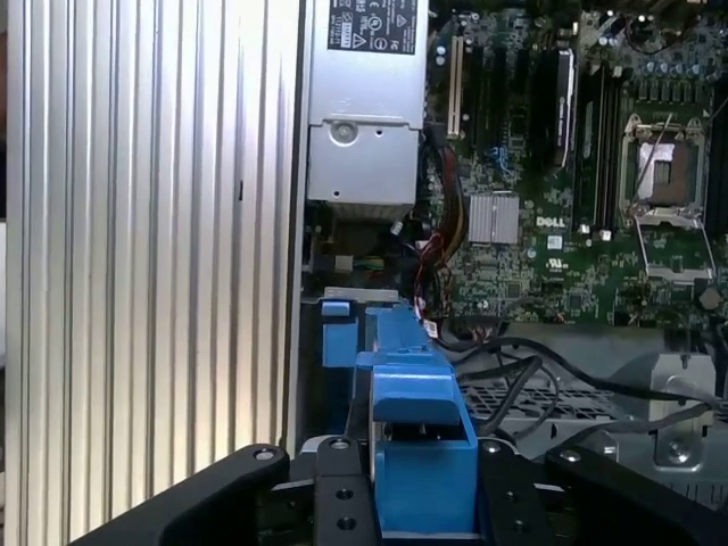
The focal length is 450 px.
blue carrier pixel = (414, 432)
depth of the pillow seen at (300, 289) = No pillow in view
